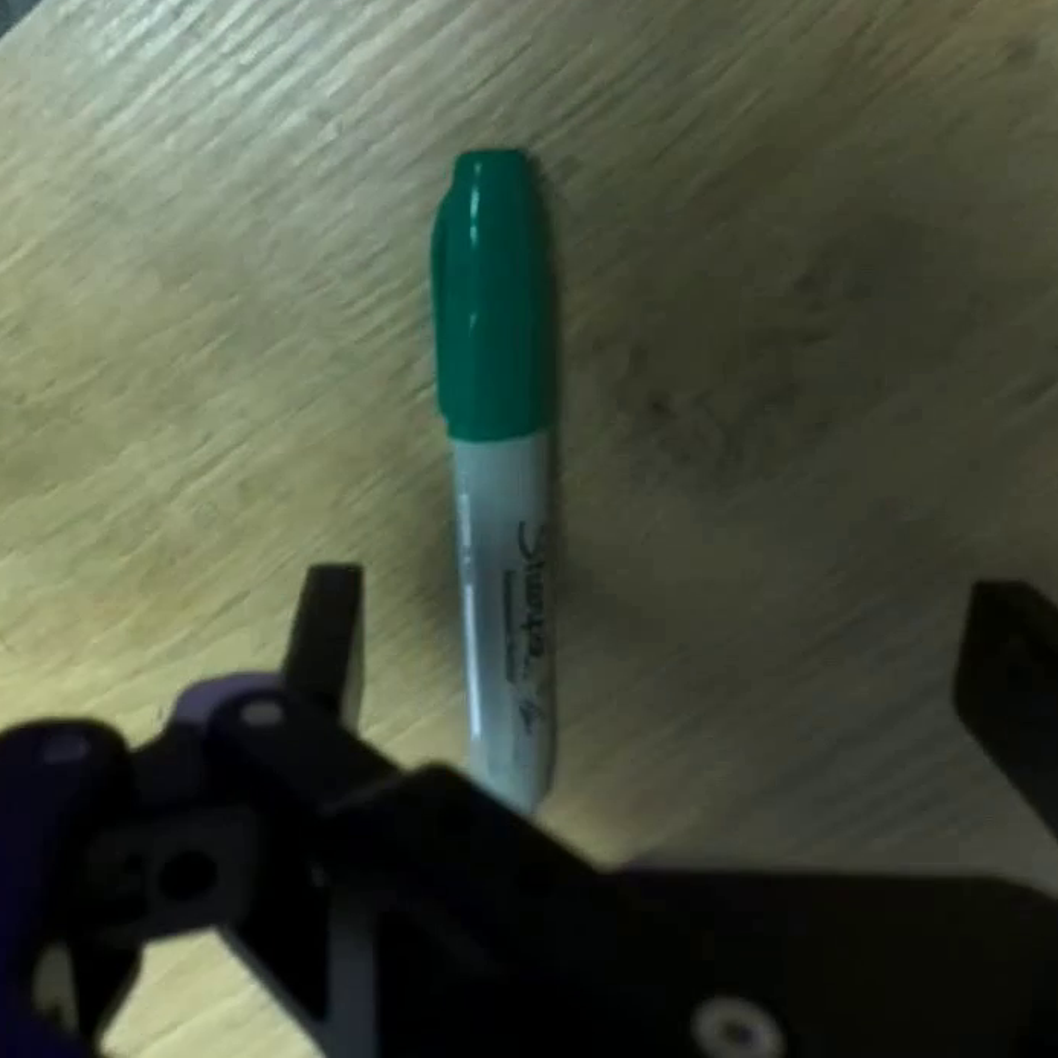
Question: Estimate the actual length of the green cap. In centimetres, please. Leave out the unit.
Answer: 5.2

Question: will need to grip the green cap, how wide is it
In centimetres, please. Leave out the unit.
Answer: 2.2

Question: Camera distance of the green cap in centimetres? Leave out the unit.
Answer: 20.3

